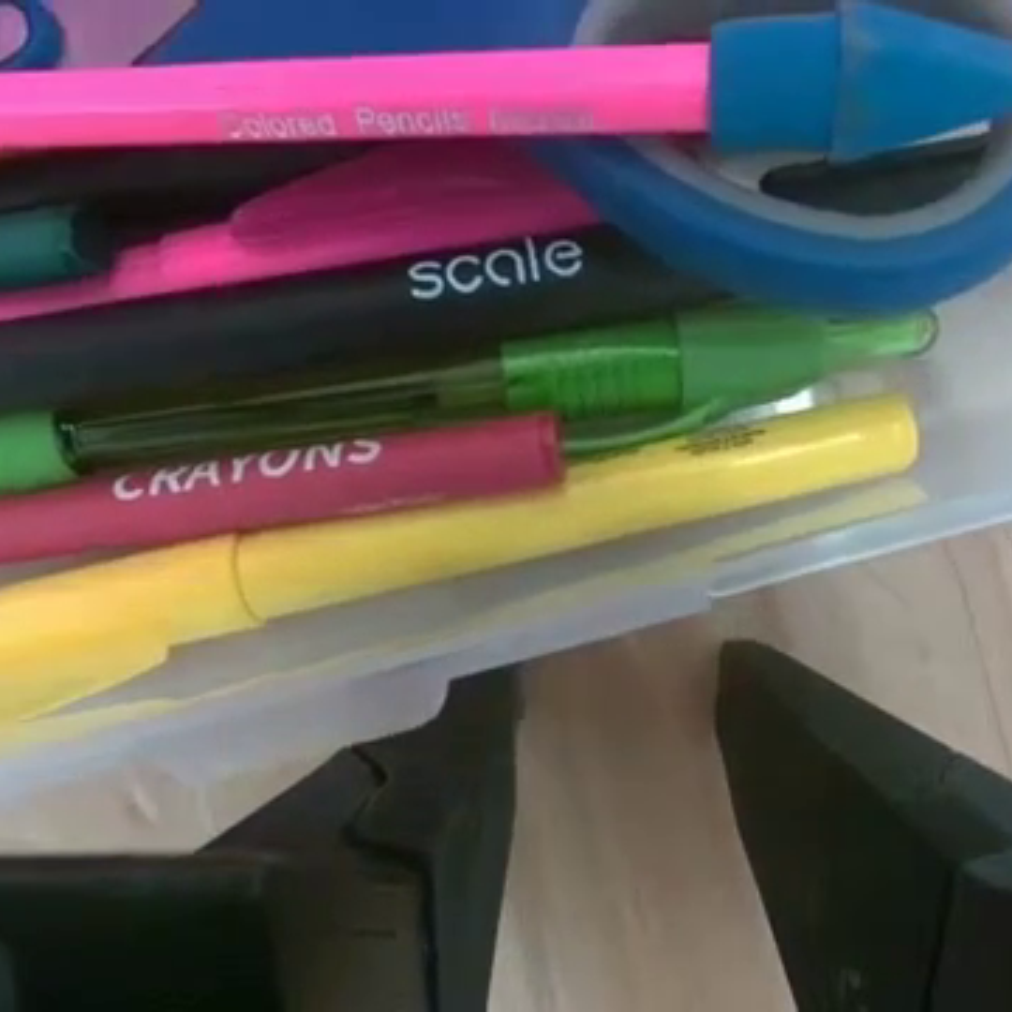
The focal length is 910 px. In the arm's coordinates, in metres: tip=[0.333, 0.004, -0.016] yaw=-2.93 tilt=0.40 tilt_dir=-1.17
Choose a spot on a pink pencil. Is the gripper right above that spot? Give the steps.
Pink pencil: at (170, 111)
Going straight down, the gripper lands at: (618, 667)
Offset right in the image ≈ -0.039 m
Offset up in the image ≈ 0.051 m
Image right, in the arm's axes = (cos(yaw), sin(yaw)) = (cos(-2.93), sin(-2.93)) = (-0.978, -0.210)
Image up, in the arm's axes = (-sin(yaw), cos(yaw)) = (0.210, -0.978)
Move = offset right × image right + offset up × image up = -0.039 × (-0.978, -0.210) + 0.051 × (0.210, -0.978) = (0.049, -0.042) m
New position = tip + move = (0.333, 0.004) + (0.049, -0.042) = (0.382, -0.038) m
Length of the move = √(0.049² + (-0.042)²) = 0.065 m
Lined up (within 0.02 m)? 0.065 ≥ 0.02, so no
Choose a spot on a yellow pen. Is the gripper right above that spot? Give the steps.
Yellow pen: at (338, 574)
Going straight down, the gripper lands at: (618, 667)
Offset right in the image ≈ -0.030 m
Offset up in the image ≈ 0.012 m
Image right, in the arm's axes = (cos(yaw), sin(yaw)) = (cos(-2.93), sin(-2.93)) = (-0.978, -0.210)
Image up, in the arm's axes = (-sin(yaw), cos(yaw)) = (0.210, -0.978)
Move = offset right × image right + offset up × image up = -0.030 × (-0.978, -0.210) + 0.012 × (0.210, -0.978) = (0.032, -0.005) m
New position = tip + move = (0.333, 0.004) + (0.032, -0.005) = (0.365, -0.001) m
Length of the move = √(0.032² + (-0.005)²) = 0.032 m
Lined up (within 0.02 m)? 0.032 ≥ 0.02, so no
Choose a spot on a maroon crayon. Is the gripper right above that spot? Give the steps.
Maroon crayon: at (226, 490)
Going straight down, the gripper lands at: (618, 667)
Offset right in the image ≈ -0.042 m
Offset up in the image ≈ 0.020 m
Image right, in the arm's axes = (cos(yaw), sin(yaw)) = (cos(-2.93), sin(-2.93)) = (-0.978, -0.210)
Image up, in the arm's axes = (-sin(yaw), cos(yaw)) = (0.210, -0.978)
Move = offset right × image right + offset up × image up = -0.042 × (-0.978, -0.210) + 0.020 × (0.210, -0.978) = (0.045, -0.011) m
New position = tip + move = (0.333, 0.004) + (0.045, -0.011) = (0.378, -0.007) m
Length of the move = √(0.045² + (-0.011)²) = 0.046 m
Lined up (within 0.02 m)? 0.046 ≥ 0.02, so no
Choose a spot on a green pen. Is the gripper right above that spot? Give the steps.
Green pen: at (479, 397)
Going straight down, the gripper lands at: (618, 667)
Offset right in the image ≈ -0.015 m
Offset up in the image ≈ 0.030 m
Image right, in the arm's axes = (cos(yaw), sin(yaw)) = (cos(-2.93), sin(-2.93)) = (-0.978, -0.210)
Image up, in the arm's axes = (-sin(yaw), cos(yaw)) = (0.210, -0.978)
Move = offset right × image right + offset up × image up = -0.015 × (-0.978, -0.210) + 0.030 × (0.210, -0.978) = (0.021, -0.026) m
New position = tip + move = (0.333, 0.004) + (0.021, -0.026) = (0.354, -0.022) m
Length of the move = √(0.021² + (-0.026)²) = 0.033 m
Lined up (within 0.02 m)? 0.033 ≥ 0.02, so no
